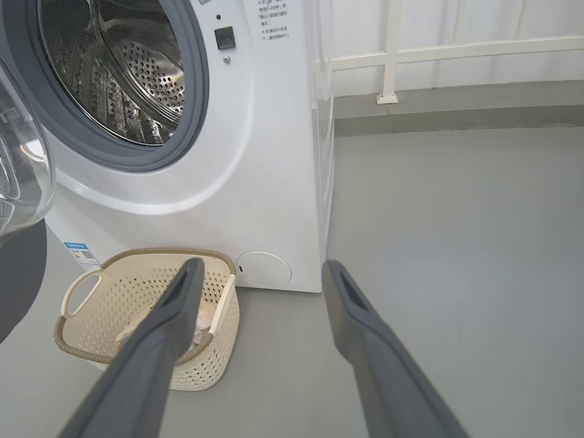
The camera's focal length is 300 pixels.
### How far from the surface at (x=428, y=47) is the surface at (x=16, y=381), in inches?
around 54.8 inches

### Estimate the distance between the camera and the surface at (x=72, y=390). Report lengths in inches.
around 18.6 inches

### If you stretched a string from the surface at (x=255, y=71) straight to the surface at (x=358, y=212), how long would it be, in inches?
around 19.9 inches

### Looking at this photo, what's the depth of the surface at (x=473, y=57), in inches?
around 43.3 inches

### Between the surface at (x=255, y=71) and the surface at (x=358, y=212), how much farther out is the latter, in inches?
around 17.3 inches

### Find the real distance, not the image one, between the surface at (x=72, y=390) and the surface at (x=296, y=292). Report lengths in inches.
around 17.2 inches

